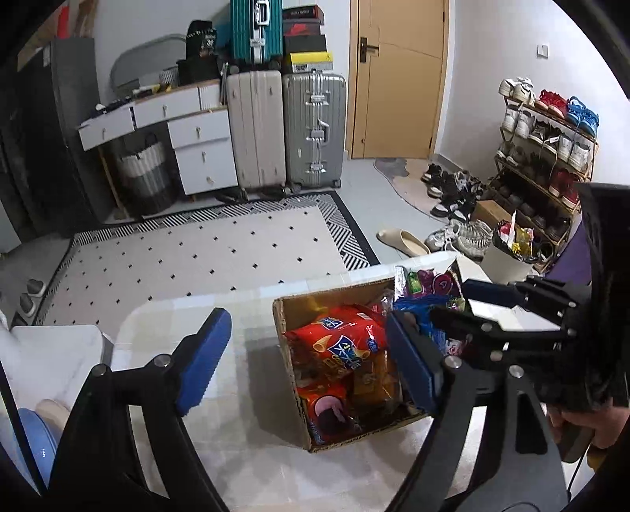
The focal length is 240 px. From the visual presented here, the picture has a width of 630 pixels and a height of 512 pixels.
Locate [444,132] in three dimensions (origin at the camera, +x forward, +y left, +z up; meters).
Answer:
(2.118, -1.459, 1.244)

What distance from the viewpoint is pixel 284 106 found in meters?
1.314

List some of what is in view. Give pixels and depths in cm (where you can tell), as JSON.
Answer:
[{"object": "cardboard box", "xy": [293, 387]}, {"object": "red chip bag", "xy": [338, 340], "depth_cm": 23.7}, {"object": "white chair", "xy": [47, 354]}, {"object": "shoe rack", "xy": [547, 157]}, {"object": "patterned rug", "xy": [205, 252], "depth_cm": 127.1}, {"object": "pale table", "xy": [240, 445], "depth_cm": 22.6}]

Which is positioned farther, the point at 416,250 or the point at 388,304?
the point at 416,250

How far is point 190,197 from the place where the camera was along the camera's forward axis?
1.623 m

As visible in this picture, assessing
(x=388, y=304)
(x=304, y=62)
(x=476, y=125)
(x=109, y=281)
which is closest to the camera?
(x=388, y=304)

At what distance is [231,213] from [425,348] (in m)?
1.591

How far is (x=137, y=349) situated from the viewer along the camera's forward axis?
0.316 metres

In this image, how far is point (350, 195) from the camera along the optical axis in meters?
1.737

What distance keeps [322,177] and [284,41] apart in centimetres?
101.2

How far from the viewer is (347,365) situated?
23.6 cm

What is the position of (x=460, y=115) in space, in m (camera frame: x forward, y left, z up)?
(1.809, -1.508, 1.322)

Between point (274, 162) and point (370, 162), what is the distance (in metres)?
1.098

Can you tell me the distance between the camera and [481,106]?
4.969 ft

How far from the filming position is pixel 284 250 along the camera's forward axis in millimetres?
1304

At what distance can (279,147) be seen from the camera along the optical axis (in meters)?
1.454

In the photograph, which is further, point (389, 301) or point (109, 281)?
point (109, 281)

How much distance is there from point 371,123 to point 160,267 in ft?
6.778
